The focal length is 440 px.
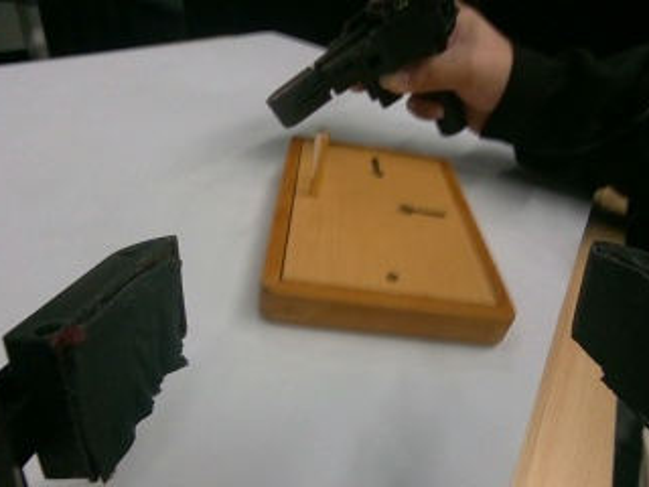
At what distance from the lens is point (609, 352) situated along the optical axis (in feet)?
0.266

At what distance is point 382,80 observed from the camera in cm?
29.1

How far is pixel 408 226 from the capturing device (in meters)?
0.249

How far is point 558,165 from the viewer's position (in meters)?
0.337

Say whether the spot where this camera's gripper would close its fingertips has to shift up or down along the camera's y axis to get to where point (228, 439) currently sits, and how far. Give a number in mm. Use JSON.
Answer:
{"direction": "down", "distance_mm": 62}

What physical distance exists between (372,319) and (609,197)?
11.95 inches

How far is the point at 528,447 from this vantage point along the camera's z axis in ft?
0.559

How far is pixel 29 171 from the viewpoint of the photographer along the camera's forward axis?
0.914 ft

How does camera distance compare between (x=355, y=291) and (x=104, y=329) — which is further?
(x=355, y=291)

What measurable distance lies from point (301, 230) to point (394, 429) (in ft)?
0.354

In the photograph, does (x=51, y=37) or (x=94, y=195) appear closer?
(x=94, y=195)

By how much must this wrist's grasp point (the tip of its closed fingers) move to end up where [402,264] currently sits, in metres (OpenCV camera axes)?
(0.026, 0.003, 0.107)

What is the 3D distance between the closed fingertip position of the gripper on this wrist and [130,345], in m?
0.061

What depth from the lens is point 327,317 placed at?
202 millimetres

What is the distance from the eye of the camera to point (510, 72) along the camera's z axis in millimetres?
302

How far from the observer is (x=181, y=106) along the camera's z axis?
395mm

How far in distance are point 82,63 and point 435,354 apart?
1.471 feet

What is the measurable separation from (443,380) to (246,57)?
1.569 feet

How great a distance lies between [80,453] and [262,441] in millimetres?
104

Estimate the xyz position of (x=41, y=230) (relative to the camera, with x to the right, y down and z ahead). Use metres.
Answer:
(-0.148, -0.007, 0.235)

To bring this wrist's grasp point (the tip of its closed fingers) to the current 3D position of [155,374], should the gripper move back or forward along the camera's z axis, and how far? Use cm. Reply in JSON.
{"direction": "back", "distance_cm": 3.1}

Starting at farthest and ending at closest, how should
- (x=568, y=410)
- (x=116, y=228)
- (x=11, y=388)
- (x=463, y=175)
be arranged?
(x=463, y=175) > (x=116, y=228) > (x=568, y=410) > (x=11, y=388)

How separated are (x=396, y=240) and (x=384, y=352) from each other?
6.4 cm

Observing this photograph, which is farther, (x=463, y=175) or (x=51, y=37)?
(x=51, y=37)

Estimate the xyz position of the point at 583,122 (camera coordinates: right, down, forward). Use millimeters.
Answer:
(185, -86, 306)

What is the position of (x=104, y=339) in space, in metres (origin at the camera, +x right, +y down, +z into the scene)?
(-0.033, 0.014, 0.067)

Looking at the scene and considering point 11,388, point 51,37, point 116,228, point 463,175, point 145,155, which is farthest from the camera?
point 51,37
